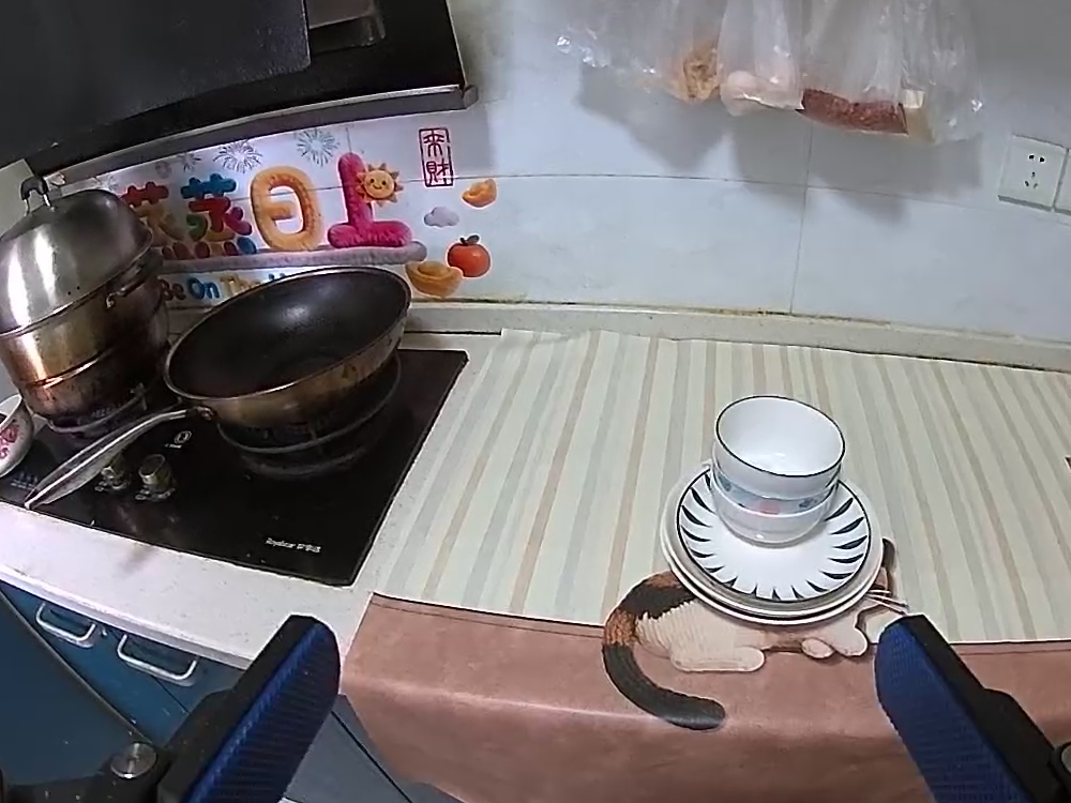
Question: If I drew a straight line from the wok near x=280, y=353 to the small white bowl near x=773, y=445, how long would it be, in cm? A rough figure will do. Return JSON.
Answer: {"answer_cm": 59}

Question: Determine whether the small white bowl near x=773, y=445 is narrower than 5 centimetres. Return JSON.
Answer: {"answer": false}

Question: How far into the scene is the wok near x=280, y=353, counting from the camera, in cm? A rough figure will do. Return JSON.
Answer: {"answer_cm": 75}

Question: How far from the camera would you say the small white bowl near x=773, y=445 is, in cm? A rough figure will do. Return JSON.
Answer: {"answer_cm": 55}

